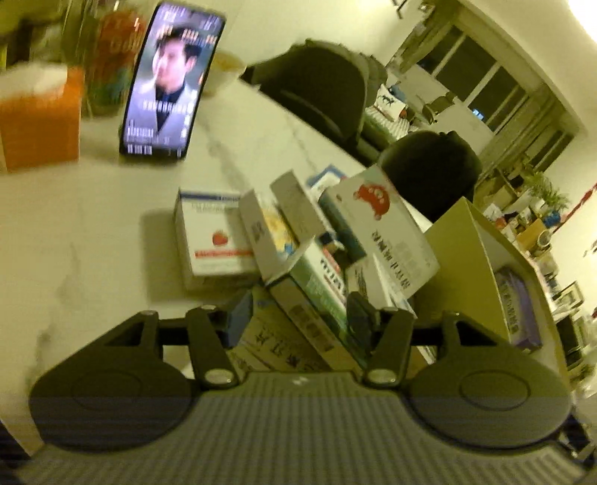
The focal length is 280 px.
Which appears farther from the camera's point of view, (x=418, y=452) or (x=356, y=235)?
(x=356, y=235)

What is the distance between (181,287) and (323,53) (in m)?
1.107

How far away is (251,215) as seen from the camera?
0.754ft

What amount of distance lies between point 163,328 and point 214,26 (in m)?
0.276

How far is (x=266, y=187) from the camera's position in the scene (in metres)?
0.333

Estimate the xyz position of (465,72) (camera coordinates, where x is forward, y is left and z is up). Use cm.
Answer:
(365.3, -288.7, 278.4)

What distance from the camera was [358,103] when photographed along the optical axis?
3.344 feet

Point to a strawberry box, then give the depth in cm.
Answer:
(216, 243), 21.0 cm

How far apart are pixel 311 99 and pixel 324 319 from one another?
3.768ft

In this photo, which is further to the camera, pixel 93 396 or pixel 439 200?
pixel 439 200

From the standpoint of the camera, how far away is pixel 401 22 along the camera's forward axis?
2.467 m

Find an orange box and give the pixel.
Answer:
(37, 123)

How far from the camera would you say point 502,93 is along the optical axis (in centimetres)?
353.1

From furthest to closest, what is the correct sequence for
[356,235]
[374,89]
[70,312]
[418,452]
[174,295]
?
[374,89]
[356,235]
[174,295]
[70,312]
[418,452]

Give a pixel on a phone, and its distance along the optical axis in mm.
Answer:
(168, 82), 223 mm

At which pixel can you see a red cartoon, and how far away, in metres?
[384, 231], 0.285 metres

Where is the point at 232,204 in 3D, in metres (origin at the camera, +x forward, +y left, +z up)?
(0.243, 0.061, 0.024)

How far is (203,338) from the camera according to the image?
77 mm

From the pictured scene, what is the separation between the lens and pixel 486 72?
3.475 metres

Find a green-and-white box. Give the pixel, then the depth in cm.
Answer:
[321, 291], 17.4 cm

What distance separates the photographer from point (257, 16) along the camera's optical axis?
0.741 metres

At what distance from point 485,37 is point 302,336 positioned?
541.5 cm
